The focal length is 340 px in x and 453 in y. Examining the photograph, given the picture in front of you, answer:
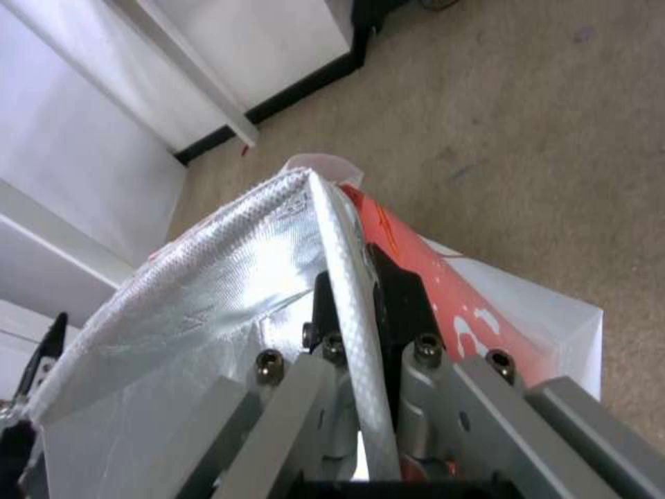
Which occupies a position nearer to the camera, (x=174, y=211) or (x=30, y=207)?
(x=30, y=207)

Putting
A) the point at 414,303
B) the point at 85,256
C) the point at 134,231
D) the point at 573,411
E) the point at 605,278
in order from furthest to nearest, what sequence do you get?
1. the point at 134,231
2. the point at 85,256
3. the point at 605,278
4. the point at 414,303
5. the point at 573,411

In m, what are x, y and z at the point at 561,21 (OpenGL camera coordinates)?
(0.448, 0.344, -0.654)

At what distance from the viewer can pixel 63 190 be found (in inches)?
42.76

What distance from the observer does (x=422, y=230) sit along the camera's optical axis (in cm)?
66.6

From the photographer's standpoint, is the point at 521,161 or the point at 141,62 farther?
the point at 141,62

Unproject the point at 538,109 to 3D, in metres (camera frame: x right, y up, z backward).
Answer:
(0.378, 0.200, -0.615)

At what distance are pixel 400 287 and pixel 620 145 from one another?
59.0 cm

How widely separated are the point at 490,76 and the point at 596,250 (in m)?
0.362

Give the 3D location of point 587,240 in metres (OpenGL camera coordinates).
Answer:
(0.371, 0.015, -0.488)

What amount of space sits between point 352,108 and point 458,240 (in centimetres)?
46.2

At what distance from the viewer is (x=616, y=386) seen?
40.8cm

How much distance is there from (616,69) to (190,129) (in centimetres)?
128.9

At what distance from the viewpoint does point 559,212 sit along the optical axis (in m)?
0.528

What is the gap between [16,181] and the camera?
0.995m

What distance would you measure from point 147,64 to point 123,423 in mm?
1187

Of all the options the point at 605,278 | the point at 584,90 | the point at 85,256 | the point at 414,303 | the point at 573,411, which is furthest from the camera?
the point at 85,256

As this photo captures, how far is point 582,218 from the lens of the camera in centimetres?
50.5

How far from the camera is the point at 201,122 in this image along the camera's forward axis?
127.0cm

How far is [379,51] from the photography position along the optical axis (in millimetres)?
951

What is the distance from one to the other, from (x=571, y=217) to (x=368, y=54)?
26.19 inches

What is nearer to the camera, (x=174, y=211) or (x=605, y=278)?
(x=605, y=278)

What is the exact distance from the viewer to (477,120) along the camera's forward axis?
68.4 centimetres
